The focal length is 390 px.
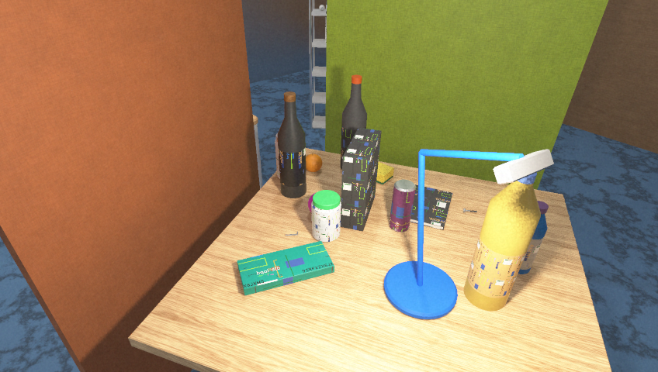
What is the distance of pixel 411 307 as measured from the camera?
0.79m

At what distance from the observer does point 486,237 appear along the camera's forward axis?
0.74 m

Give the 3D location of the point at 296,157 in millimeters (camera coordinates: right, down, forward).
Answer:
(-87, -77, 1058)

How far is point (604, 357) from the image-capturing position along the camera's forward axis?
72.2cm

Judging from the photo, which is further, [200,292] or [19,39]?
[200,292]

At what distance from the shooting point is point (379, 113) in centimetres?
157.8

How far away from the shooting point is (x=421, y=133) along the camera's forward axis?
1564 mm

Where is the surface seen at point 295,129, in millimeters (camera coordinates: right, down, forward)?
(-89, -148, 1024)

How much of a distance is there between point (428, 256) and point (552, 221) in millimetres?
393

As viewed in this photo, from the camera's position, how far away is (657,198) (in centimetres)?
226.8

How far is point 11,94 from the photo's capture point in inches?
24.77

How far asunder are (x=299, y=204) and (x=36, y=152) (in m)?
0.61

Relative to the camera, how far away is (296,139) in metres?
1.03

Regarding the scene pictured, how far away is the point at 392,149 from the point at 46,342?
1.51m

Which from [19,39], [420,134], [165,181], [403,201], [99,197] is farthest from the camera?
[420,134]

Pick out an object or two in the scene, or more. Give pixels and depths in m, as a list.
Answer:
- box (284,267): 0.868 m
- can (402,205): 0.959 m
- jar (326,215): 0.921 m
- bottle (292,151): 1.044 m

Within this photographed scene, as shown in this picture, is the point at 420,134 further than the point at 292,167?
Yes

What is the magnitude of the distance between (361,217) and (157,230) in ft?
1.78
